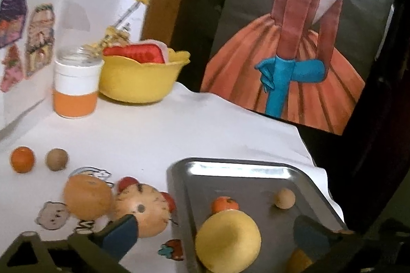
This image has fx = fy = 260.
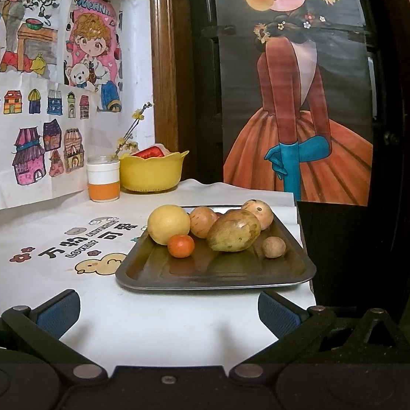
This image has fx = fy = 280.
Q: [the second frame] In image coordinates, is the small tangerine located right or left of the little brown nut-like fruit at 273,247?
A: Left.
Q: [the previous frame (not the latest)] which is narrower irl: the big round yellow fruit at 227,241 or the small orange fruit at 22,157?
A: The small orange fruit.
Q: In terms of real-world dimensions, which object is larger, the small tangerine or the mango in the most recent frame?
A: The mango.
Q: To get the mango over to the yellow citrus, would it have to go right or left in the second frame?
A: Left.
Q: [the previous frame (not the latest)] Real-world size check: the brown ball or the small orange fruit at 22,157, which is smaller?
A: The small orange fruit.
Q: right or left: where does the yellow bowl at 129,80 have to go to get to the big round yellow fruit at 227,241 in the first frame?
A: Right.
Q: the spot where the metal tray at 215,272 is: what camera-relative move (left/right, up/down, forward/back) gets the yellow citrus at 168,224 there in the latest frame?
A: Right 5.1 centimeters / down 5.2 centimeters / back 6.3 centimeters.
